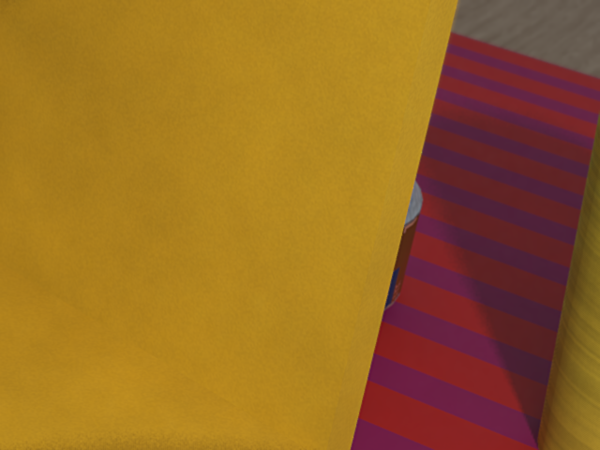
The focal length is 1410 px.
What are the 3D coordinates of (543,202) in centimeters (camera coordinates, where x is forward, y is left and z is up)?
(50.1, -8.6, 0.8)

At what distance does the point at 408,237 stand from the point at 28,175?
0.11 metres

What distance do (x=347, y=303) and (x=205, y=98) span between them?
0.179 feet

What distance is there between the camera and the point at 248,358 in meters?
0.32

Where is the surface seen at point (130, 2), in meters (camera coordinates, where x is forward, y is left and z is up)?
(0.315, 0.038, 0.050)

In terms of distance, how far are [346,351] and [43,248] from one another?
0.306 feet

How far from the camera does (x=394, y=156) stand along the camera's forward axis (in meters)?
0.28

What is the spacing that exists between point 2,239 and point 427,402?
11.6 centimetres

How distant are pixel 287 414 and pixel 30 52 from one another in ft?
0.35

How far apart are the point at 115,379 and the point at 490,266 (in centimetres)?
15.8

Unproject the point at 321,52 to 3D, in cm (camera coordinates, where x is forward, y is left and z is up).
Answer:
(28.6, -0.4, 3.5)

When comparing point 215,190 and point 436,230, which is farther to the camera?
point 436,230

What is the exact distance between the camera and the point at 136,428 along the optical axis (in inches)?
12.15

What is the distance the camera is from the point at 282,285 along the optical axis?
0.31 m

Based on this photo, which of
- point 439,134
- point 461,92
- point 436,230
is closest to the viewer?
point 436,230

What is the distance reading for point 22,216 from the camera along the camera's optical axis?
355 mm

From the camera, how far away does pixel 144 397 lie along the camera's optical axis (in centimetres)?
32.0

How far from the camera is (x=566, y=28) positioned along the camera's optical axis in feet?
13.66

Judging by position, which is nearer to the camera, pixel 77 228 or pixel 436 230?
pixel 77 228

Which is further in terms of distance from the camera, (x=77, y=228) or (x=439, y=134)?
(x=439, y=134)

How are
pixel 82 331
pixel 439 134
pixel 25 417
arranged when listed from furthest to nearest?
pixel 439 134
pixel 82 331
pixel 25 417

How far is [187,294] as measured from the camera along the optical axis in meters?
0.33

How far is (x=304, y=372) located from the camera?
309 millimetres
